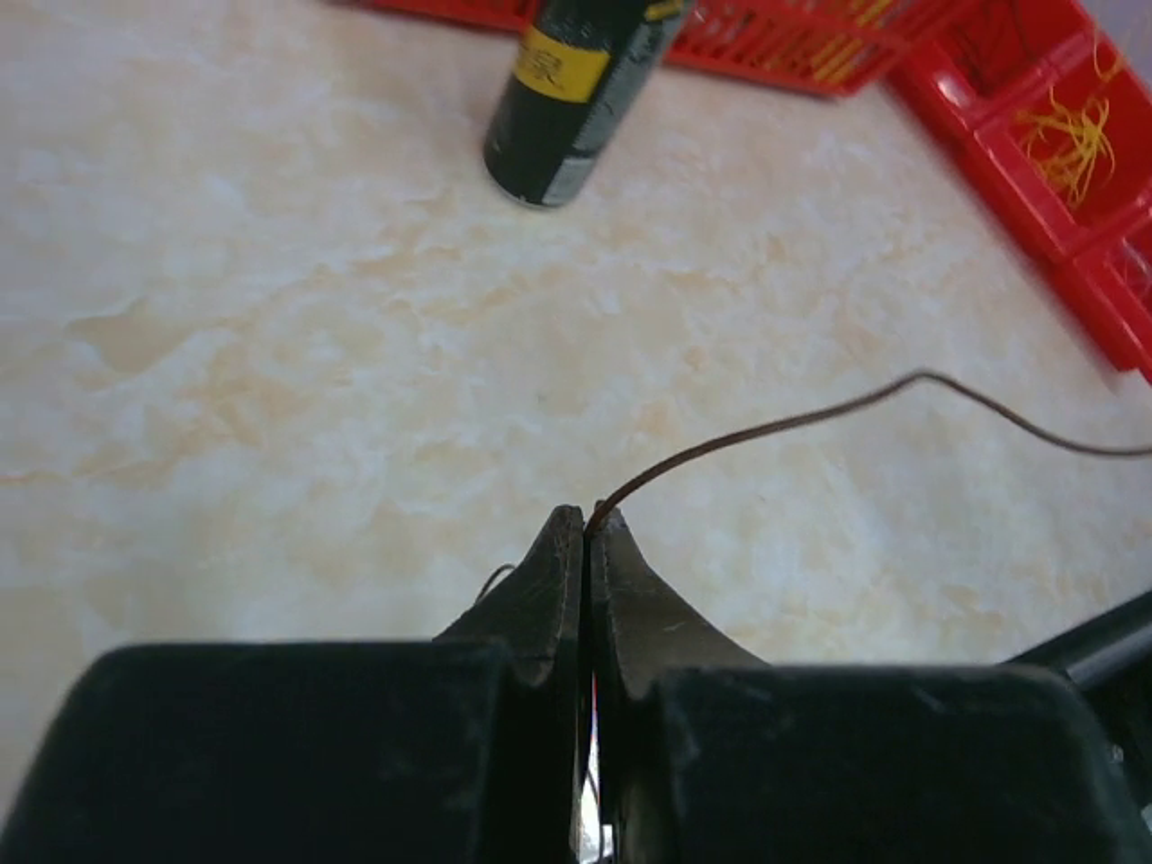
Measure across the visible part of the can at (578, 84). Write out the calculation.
Actual size ~ 5.2 cm
Opposite edges: (520, 47), (623, 113)
Size in pixels = sqrt((623 - 520)**2 + (113 - 47)**2) = 122 px
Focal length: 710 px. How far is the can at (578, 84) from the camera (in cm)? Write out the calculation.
Depth = focal length * actual size / size in pixels = 710 * 5.2 / 122 = 30.3 cm
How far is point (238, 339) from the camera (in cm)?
28.7
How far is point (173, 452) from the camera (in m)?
0.264
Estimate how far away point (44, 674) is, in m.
0.227
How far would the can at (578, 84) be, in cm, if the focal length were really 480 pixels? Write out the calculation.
Depth = focal length * actual size / size in pixels = 480 * 5.2 / 122 = 20.5 cm
